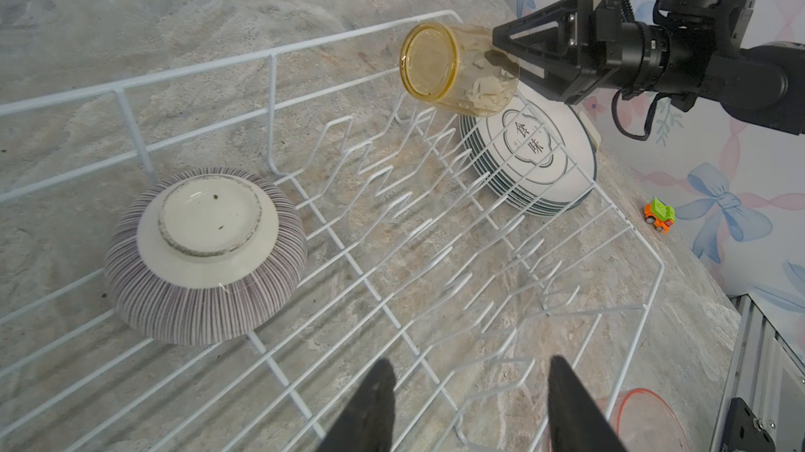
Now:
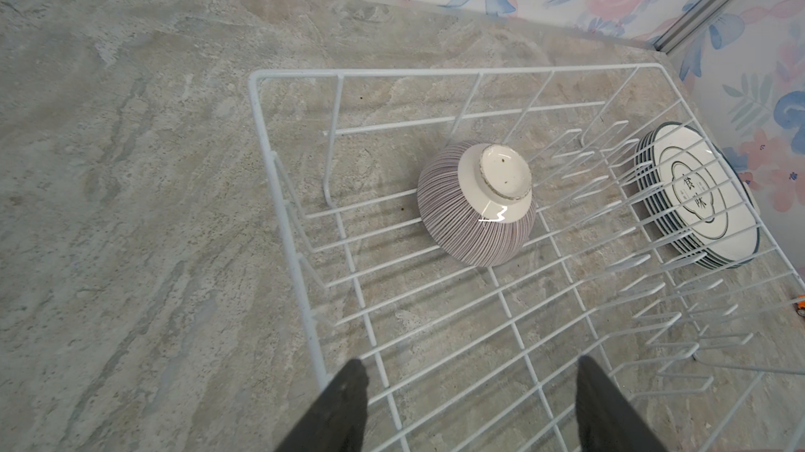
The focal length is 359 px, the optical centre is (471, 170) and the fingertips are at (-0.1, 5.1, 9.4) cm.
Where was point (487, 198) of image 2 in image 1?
[186, 263]
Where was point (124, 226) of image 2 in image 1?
out of view
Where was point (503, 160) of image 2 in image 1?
[217, 196]
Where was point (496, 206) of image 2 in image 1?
[209, 266]
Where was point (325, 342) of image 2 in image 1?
out of view
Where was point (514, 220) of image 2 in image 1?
[246, 274]
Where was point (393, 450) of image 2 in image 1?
out of view
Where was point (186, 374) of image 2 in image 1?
out of view
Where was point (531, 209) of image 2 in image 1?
[290, 242]
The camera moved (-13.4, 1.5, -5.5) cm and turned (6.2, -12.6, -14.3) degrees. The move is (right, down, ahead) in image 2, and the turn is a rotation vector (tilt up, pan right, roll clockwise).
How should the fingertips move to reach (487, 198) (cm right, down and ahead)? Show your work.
Match in image 1: (186, 263)
Lens distortion: small
Corrected for the turn = (186, 263) rotated by (-6.2, 12.6, 14.3) degrees = (276, 233)
Disparity in x = 276 − 487 = -211 px
Pixels from centre = 276 − 471 = -195 px
Depth = (focal length × move right − pixels from centre × move ahead) ÷ disparity = (359 × (-13.4) − (-195) × (-5.5)) ÷ (-211) = (-4810.6 − 1072.5) ÷ (-211) = -5883.1 ÷ (-211) = 27.9 cm
Right of the camera ≈ 1.2 cm
Down from the camera ≈ 2.0 cm
Offset = (right, down, depth) − fingertips = (1.2, 2.0, 27.9) − (-0.1, 5.1, 9.4) = (1.3, -3.1, 18.5) cm
Would the fingertips close on that exact spot? no
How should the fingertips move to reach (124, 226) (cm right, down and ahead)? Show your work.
Match in image 1: out of view, so can't triangulate
Depth ≈ 23.3 cm
Right of the camera ≈ -22.6 cm
Down from the camera ≈ 3.3 cm
Offset = (right, down, depth) − fingertips = (-22.6, 3.3, 23.3) − (-0.1, 5.1, 9.4) = (-22.5, -1.8, 13.9) cm
Would the fingertips close on that exact spot? no
